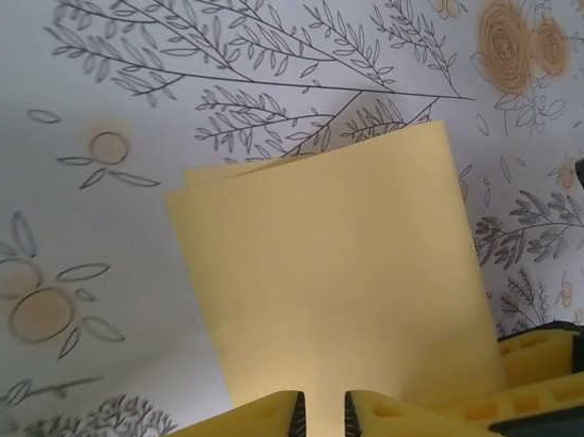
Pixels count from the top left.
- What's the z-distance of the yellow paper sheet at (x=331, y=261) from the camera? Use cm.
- about 13.0 centimetres
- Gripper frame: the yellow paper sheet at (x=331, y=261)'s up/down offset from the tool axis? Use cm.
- up by 1.4 centimetres
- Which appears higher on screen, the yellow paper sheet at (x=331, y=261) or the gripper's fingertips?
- the yellow paper sheet at (x=331, y=261)
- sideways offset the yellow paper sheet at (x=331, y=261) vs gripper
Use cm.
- right by 0.2 centimetres
